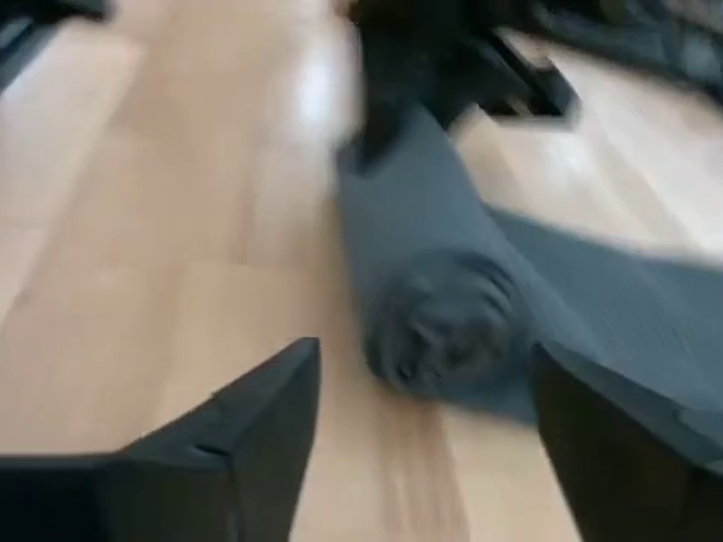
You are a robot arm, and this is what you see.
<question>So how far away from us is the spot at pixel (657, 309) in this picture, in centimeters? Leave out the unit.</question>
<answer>25.3</answer>
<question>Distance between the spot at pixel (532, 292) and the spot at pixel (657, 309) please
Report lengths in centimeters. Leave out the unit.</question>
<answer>13.4</answer>
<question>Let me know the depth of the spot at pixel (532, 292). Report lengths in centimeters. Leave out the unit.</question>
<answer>16.4</answer>
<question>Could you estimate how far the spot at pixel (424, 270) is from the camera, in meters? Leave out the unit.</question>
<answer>0.160</answer>
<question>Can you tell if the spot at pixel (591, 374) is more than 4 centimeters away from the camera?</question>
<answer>yes</answer>
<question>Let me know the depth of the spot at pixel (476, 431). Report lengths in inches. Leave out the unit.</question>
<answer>6.8</answer>
